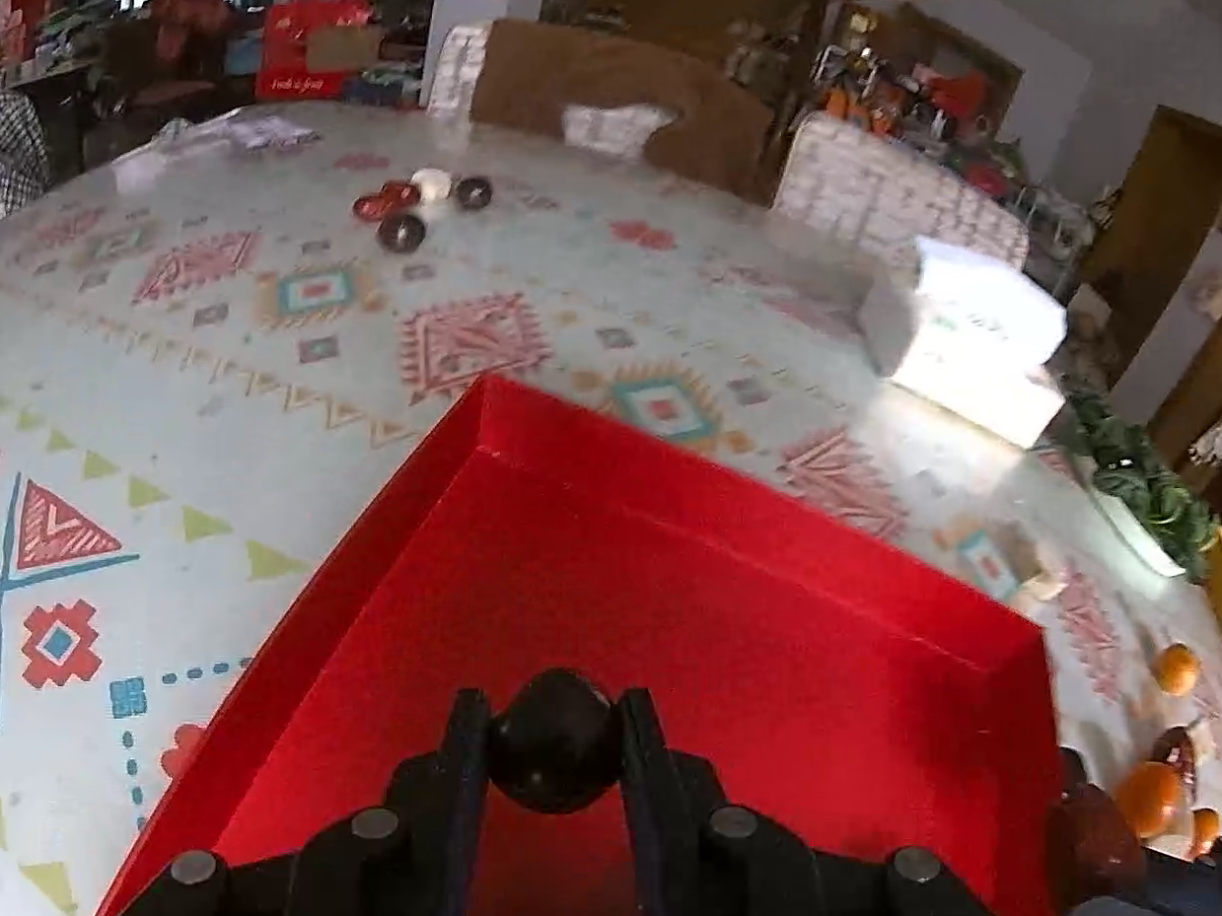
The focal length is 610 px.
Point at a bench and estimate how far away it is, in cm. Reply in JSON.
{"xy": [212, 358], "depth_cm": 22.2}
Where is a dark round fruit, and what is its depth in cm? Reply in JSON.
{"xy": [554, 752], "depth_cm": 9.7}
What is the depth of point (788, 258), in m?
0.426
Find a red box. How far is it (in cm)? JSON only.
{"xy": [754, 595], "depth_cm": 19.4}
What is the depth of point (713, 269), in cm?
36.8
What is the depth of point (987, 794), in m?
0.159
